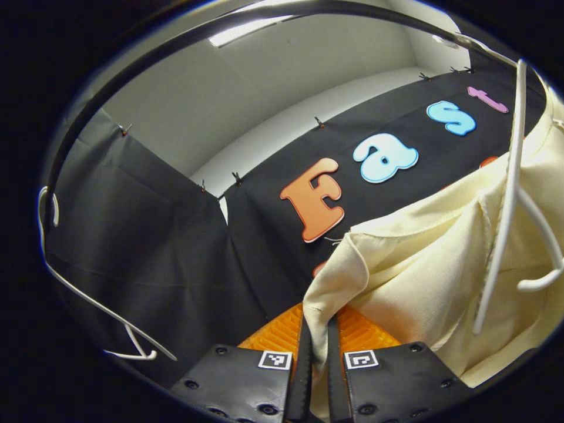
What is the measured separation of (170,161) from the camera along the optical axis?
65.12 inches

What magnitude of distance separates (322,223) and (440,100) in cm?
79.4

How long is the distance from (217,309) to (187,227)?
374mm

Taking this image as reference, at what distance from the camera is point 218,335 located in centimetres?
42.7

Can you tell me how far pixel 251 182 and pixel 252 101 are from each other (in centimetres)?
105.6

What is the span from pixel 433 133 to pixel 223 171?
160.4cm

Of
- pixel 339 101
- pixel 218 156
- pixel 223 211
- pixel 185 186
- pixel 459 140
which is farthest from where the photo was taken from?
pixel 218 156

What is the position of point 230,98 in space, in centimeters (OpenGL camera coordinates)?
(-51.4, 110.3, -132.6)

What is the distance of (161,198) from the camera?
2.059 ft

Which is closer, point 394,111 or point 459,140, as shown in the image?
point 459,140

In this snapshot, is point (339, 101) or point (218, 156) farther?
point (218, 156)

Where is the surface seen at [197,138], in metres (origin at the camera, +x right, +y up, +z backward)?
(-0.854, 0.783, -1.581)

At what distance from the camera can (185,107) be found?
48.44 inches

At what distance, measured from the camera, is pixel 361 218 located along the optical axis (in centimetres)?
53.1

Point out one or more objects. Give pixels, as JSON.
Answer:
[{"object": "cream garment", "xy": [442, 264]}, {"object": "white hanger", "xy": [510, 194]}]

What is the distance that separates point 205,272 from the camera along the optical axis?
0.610 meters

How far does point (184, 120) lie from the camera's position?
4.402 feet

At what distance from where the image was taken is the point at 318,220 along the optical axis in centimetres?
62.8
